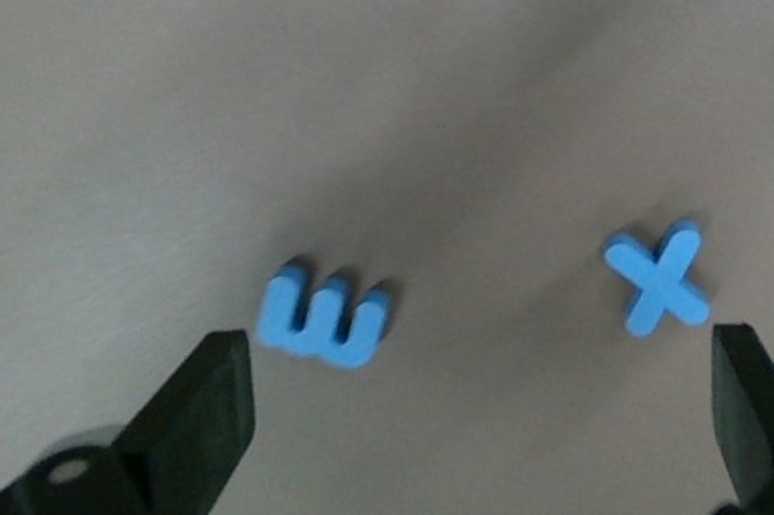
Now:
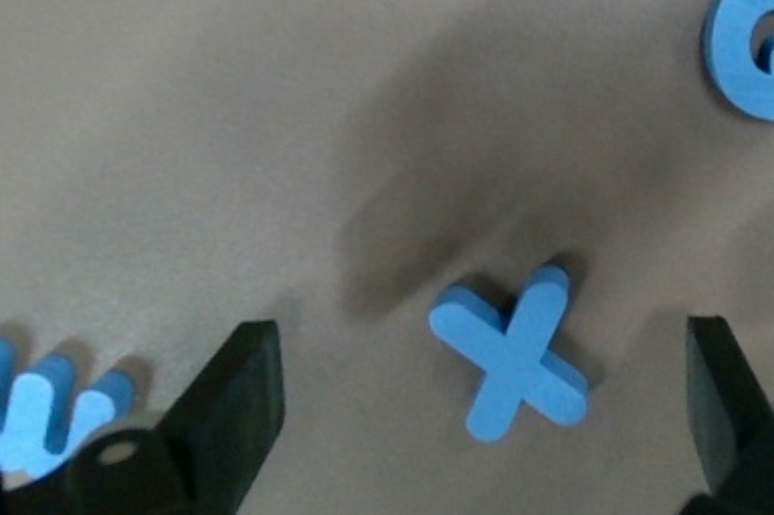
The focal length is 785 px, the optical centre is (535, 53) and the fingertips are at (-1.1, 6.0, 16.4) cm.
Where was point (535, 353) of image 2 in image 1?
[676, 277]
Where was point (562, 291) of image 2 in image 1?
[696, 236]
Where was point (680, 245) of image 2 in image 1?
[773, 205]
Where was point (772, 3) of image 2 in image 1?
out of view
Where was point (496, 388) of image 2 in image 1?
[648, 300]
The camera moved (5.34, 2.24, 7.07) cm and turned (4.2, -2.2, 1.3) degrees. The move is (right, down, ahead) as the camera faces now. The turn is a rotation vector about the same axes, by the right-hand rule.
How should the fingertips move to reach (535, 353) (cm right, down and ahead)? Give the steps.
Same point in image 1: (676, 277)
Lens distortion: small
Without the rotation = (676, 277) rotated by (-4.2, 2.2, -1.3) degrees = (717, 339)
Disparity in x = 717 − 535 = 182 px
Pixels from centre = 717 − 535 = 182 px
Depth = (focal length × move right − pixels from centre × move ahead) / disparity = (785 × 5.34 − 182 × 7.07) / 182 = (4191.9 − 1286.74) / 182 = 2905.16 / 182 = 16.0 cm
Right of the camera = (x − centre x) × depth / focal length = (535 − 535) × 16.0 / 785 = 0.0 cm
Down from the camera = (y − centre y) × depth / focal length = (353 − 53) × 16.0 / 785 = 6.1 cm
From the fingertips = (right, down, depth) − fingertips = (0.0, 6.1, 16.0) − (-1.1, 6.0, 16.4) = (1.1, 0.1, -0.4) cm
Is that point where the fingertips would close? yes
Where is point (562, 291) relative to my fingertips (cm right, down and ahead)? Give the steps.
Same point in image 1: (696, 236)
Lens distortion: small
Without the rotation = (696, 236) rotated by (-4.2, 2.2, -1.3) degrees = (736, 296)
Disparity in x = 736 − 562 = 174 px
Pixels from centre = 736 − 535 = 201 px
Depth = (focal length × move right − pixels from centre × move ahead) / disparity = (785 × 5.34 − 201 × 7.07) / 174 = (4191.9 − 1421.07) / 174 = 2770.83 / 174 = 15.9 cm
Right of the camera = (x − centre x) × depth / focal length = (562 − 535) × 15.9 / 785 = 0.5 cm
Down from the camera = (y − centre y) × depth / focal length = (291 − 53) × 15.9 / 785 = 4.8 cm
From the fingertips = (right, down, depth) − fingertips = (0.5, 4.8, 15.9) − (-1.1, 6.0, 16.4) = (1.6, -1.2, -0.5) cm
Is that point where the fingertips would close? maybe
